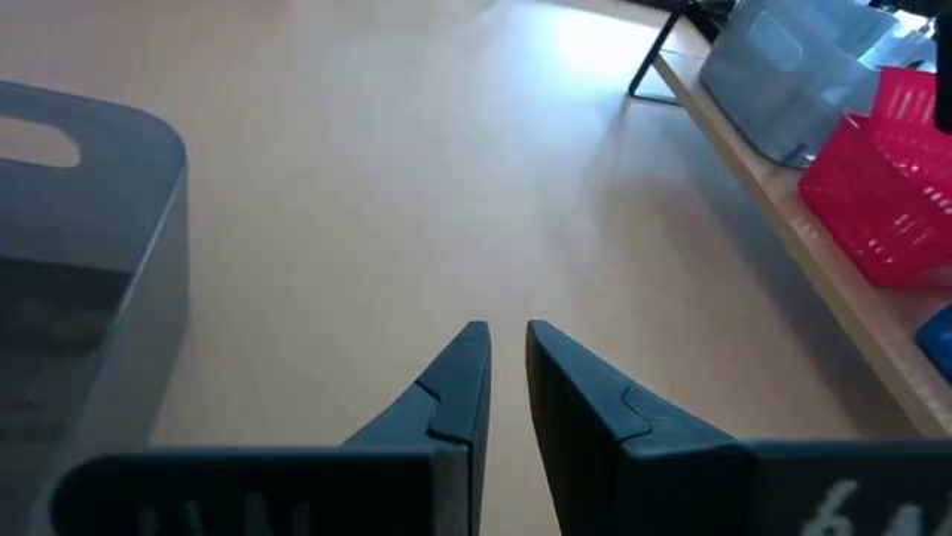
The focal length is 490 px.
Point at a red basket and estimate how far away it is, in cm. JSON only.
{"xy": [878, 179], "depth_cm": 30.1}
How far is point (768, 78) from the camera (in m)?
0.352
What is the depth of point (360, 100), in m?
0.321
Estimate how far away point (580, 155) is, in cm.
36.7
